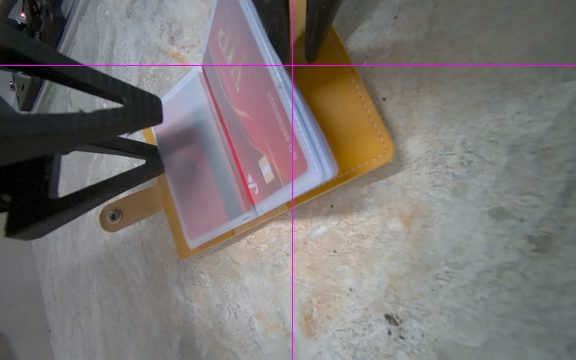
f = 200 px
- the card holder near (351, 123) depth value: 8.9 centimeters
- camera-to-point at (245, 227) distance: 12.7 centimeters
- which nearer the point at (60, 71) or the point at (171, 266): The point at (60, 71)
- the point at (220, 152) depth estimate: 11.6 centimeters
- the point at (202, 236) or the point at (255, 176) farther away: The point at (202, 236)
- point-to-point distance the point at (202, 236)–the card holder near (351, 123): 11.3 centimeters
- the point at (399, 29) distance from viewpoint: 8.3 centimeters
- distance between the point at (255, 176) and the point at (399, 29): 8.6 centimeters
